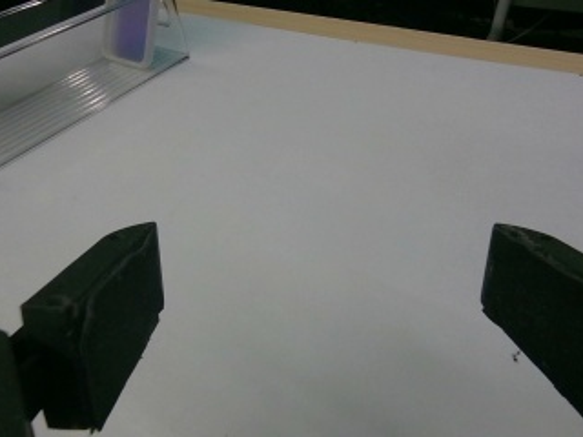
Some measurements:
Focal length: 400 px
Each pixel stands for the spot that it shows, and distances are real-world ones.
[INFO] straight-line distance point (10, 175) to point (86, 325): 12 in.
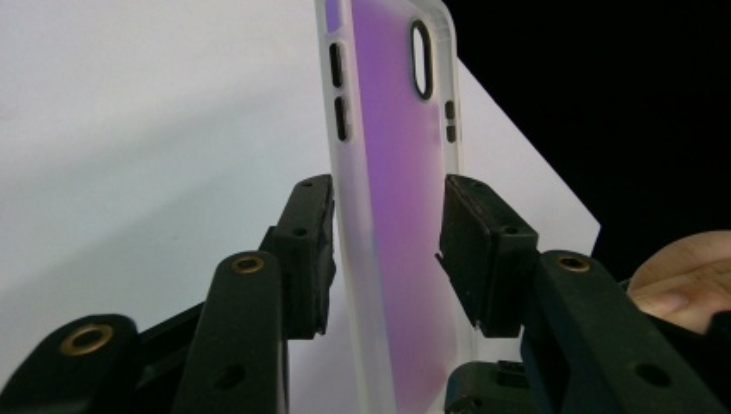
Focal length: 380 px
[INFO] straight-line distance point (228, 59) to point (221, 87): 1 in.
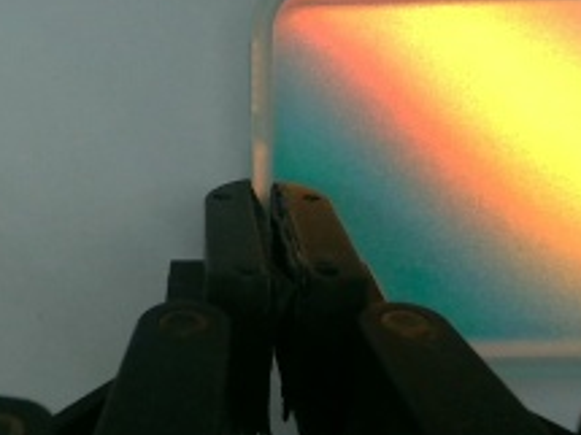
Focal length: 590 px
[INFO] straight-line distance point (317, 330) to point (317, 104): 2 in.
